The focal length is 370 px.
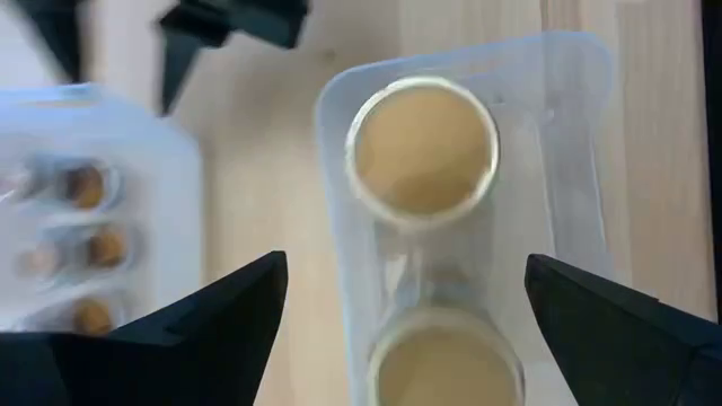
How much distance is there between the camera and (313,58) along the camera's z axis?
254 mm

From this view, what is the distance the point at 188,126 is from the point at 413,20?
176 mm

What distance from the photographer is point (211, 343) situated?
65 millimetres

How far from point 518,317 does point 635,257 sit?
82 mm

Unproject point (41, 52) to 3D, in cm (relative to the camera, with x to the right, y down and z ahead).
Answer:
(-25.1, -12.0, 28.1)

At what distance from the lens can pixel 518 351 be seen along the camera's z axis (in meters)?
0.237

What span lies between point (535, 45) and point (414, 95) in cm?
15.3

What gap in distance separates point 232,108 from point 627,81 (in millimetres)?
262

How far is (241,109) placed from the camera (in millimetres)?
261

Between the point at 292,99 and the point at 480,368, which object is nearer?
the point at 480,368

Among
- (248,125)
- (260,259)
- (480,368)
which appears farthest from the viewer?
(248,125)

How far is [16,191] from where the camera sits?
0.735 feet

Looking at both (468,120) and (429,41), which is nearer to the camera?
(468,120)

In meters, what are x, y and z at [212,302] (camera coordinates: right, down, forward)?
(-0.030, 0.019, 0.072)

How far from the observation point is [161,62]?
184 millimetres

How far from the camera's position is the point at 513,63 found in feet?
0.773

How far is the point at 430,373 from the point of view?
0.129m

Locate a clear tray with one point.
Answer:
[563,134]
